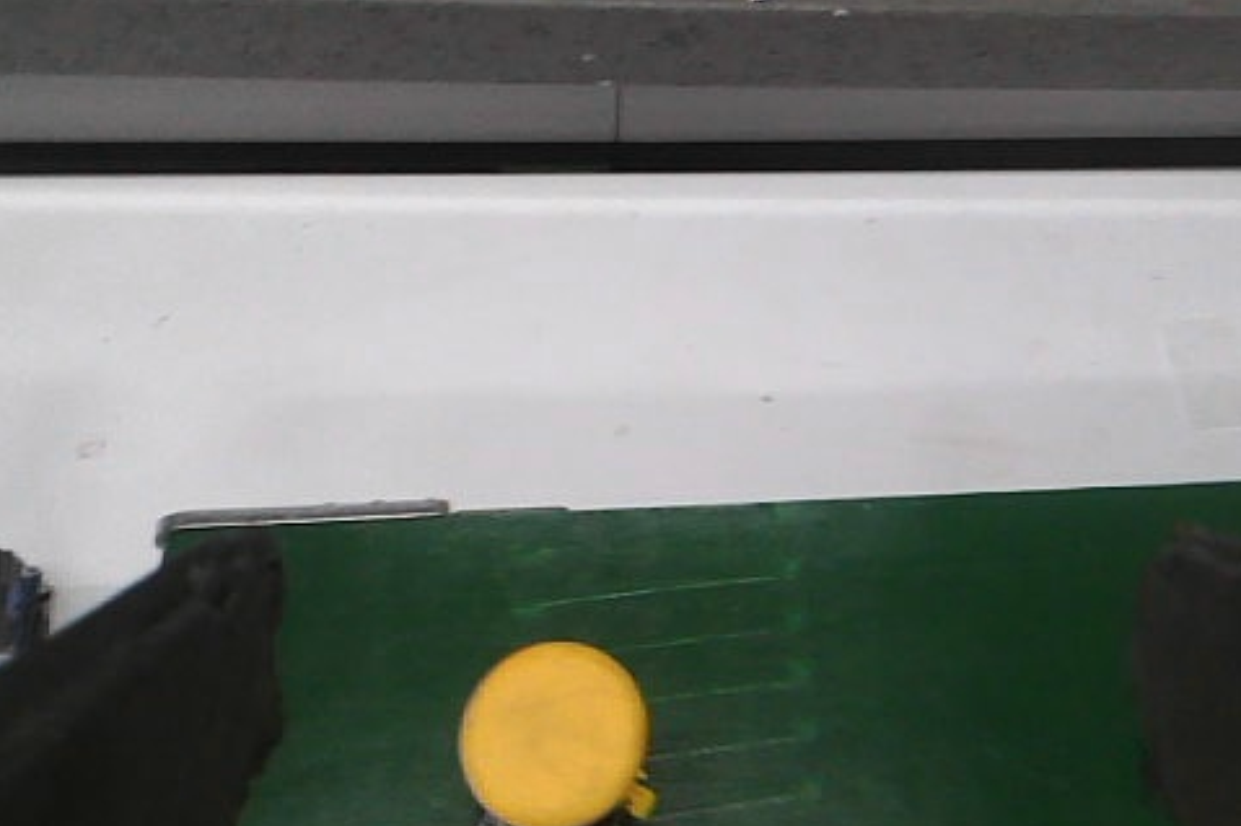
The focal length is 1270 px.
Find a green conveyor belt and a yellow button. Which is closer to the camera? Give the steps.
Green conveyor belt: pixel (910, 814), depth ≈ 32.7 cm
Yellow button: pixel (553, 736), depth ≈ 27.3 cm
Comparison: 27.3 < 32.7
Closer to the camera: yellow button
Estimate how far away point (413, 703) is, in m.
0.331
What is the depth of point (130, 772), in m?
0.079
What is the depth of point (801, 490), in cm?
44.3
